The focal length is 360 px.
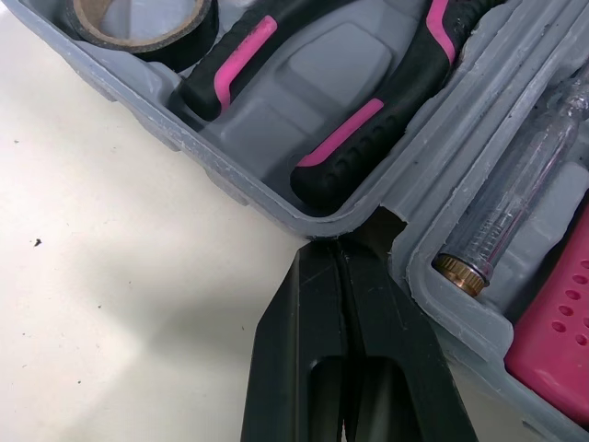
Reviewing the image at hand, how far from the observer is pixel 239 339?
0.097 meters

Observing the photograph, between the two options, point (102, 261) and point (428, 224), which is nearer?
point (428, 224)

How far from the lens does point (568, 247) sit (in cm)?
8.8

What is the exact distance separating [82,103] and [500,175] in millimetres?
128

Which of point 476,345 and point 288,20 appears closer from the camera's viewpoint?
point 476,345

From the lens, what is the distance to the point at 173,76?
3.88 inches

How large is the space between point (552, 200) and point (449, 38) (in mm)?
52

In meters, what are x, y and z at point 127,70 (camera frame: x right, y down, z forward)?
(-0.045, -0.038, 0.094)

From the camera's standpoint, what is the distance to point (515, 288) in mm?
91

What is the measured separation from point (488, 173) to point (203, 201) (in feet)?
0.256

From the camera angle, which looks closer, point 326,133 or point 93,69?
point 93,69

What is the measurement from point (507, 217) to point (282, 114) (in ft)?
0.230

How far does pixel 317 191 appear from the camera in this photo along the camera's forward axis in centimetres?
9.1

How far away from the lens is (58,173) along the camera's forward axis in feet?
0.363

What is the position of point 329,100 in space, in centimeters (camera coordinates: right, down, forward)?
(1.0, -3.6, 11.2)

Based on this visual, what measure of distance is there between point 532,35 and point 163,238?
11.8 centimetres

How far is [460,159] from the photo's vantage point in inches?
3.37

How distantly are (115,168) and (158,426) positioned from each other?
7.5 centimetres

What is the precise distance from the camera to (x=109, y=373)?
3.67 inches

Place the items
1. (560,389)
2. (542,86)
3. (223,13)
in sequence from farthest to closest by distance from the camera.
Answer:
(223,13), (542,86), (560,389)

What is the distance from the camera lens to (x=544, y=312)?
8.0 cm

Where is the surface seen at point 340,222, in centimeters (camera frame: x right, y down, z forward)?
(0.9, 0.1, 7.9)

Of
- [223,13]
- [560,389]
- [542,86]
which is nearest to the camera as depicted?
[560,389]
